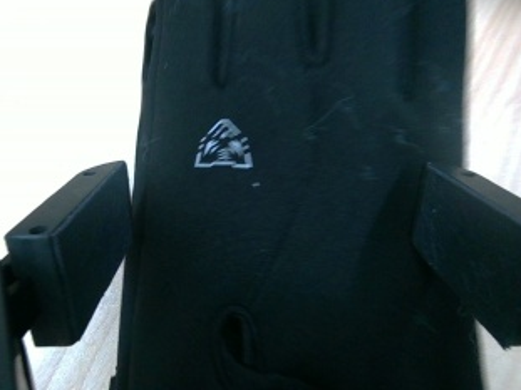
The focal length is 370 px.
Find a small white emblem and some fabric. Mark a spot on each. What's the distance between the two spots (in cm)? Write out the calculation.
Small white emblem: at (225, 149), depth ≈ 12.3 cm
Fabric: at (285, 295), depth ≈ 10.6 cm
Offset across the image ≈ 4.8 cm
Depth offset = 12.3 − 10.6 = 1.7 cm
Distance = √(offset across the image² + depth offset²) = √(4.8² + 1.7²) = 5.1 cm
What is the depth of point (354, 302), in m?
0.105
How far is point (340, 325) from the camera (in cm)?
10.3
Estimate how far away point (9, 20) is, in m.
0.148
